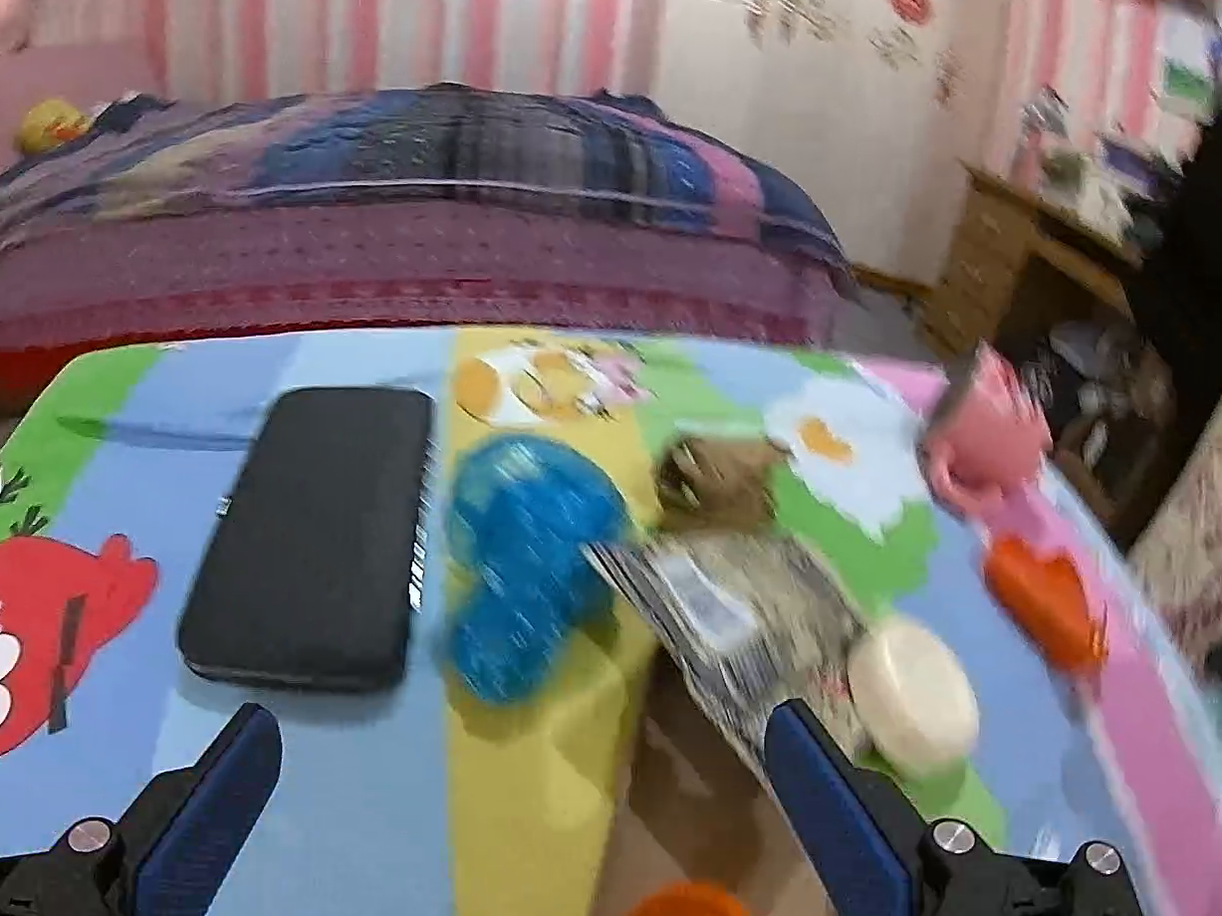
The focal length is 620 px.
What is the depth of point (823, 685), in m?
0.176
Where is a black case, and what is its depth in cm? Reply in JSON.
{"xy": [315, 544], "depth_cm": 21.5}
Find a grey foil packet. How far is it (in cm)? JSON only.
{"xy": [738, 623], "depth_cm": 17.5}
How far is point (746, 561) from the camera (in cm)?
20.1
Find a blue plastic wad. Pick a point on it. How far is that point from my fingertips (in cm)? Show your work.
Where the fingertips would meet: pixel (518, 700), depth ≈ 13.1 cm
Blue plastic wad: pixel (529, 569), depth ≈ 18.8 cm
Ahead = object depth - fingertip depth = 18.8 - 13.1 = 5.7 cm
Right of the fingertips ≈ 0.3 cm
Down from the fingertips ≈ -2.6 cm
Distance = √(ahead² + right² + down²) = √(5.7² + 0.3² + (-2.6)²) = 6.3 cm
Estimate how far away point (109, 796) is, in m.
0.150
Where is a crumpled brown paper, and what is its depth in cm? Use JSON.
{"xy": [718, 479], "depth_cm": 22.8}
